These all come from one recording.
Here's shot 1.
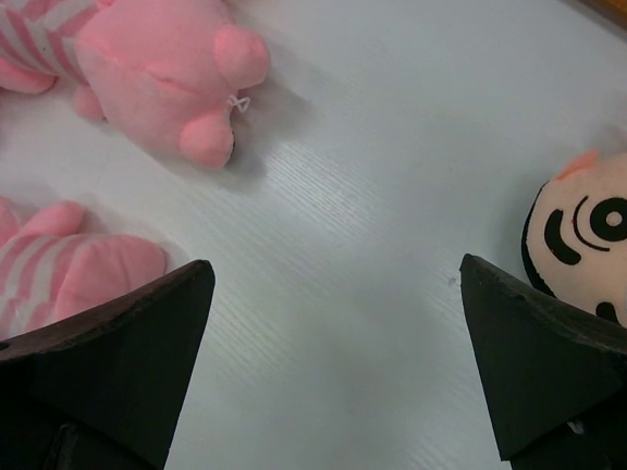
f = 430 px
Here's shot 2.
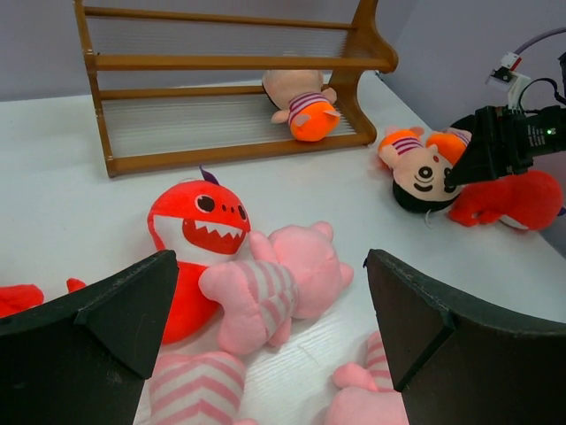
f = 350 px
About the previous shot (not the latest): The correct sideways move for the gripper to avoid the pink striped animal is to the right.
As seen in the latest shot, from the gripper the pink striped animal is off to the left.
